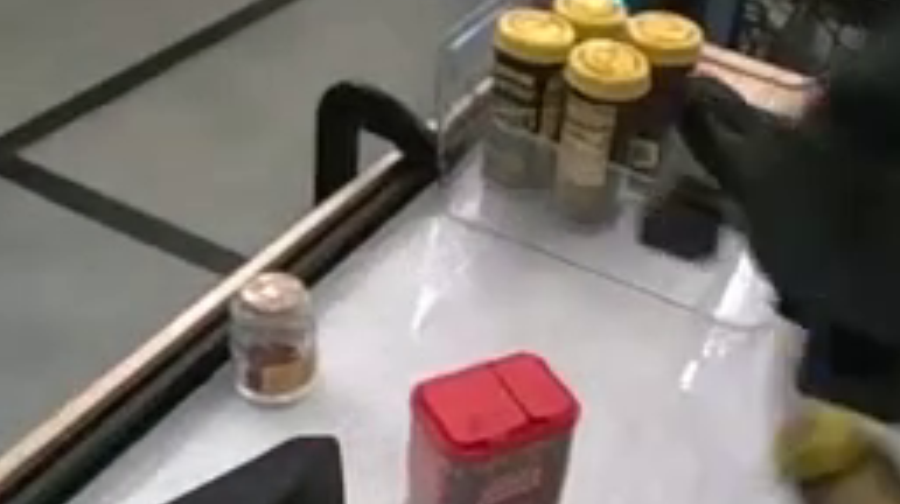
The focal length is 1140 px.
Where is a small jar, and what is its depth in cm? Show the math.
Pixel: (274, 320)
Edge pixels: (274, 274), (274, 404)
Size in the image = 404 - 274 = 130 px
Real size ≈ 6.8 cm
Distance = focal length · real size / size in the image = 1140 · 6.8 / 130 = 59.6 cm
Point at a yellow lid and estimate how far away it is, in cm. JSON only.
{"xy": [611, 71], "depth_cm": 67.5}
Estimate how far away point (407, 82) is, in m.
2.627
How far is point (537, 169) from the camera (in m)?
0.723
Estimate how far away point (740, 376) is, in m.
0.645
